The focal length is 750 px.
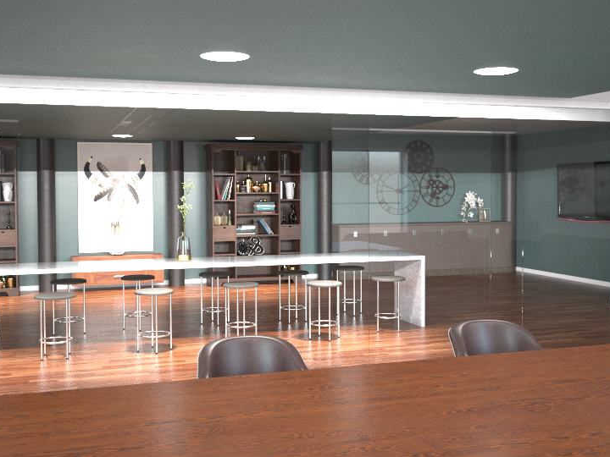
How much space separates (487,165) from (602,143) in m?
1.06

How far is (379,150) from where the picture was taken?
5.30 m

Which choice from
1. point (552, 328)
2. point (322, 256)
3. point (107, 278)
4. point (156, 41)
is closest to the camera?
point (156, 41)

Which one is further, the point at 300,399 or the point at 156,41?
the point at 156,41

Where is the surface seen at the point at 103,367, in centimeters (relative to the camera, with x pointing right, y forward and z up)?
(-153, 574, -106)

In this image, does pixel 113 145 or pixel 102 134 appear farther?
pixel 113 145

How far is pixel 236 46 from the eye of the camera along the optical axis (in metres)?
3.53

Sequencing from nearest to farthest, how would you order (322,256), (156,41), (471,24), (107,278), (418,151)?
(471,24) → (156,41) → (418,151) → (322,256) → (107,278)

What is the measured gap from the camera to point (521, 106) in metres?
5.59

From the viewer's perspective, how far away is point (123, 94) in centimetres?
470

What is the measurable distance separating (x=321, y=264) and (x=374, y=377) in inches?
339

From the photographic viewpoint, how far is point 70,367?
5.75m

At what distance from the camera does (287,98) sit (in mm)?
5044

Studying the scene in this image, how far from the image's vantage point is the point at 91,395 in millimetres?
2386

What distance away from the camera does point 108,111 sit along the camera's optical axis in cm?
648

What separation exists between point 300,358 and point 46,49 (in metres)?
1.95

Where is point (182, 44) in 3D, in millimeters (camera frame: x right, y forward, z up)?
(-570, 3486, 858)

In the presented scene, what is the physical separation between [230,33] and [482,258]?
3071 mm

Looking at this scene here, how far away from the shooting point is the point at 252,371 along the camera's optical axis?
3.01 meters

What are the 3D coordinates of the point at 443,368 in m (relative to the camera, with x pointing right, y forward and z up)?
(0.50, 2.72, -0.51)

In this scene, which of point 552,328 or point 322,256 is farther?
point 322,256

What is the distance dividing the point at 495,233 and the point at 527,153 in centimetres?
66

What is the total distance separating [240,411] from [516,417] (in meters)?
0.79
